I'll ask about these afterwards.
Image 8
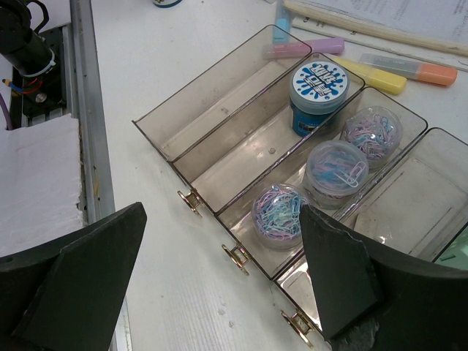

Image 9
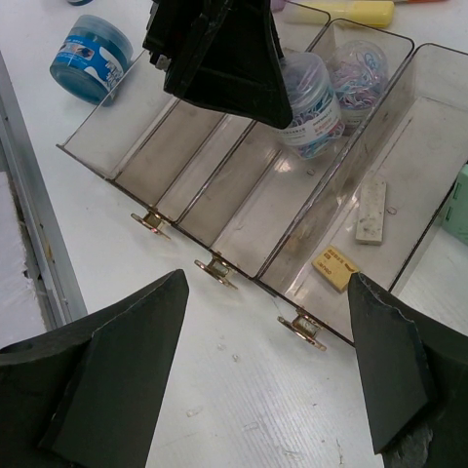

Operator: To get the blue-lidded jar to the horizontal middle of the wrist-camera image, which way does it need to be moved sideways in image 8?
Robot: left
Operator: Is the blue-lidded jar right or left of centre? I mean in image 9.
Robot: left
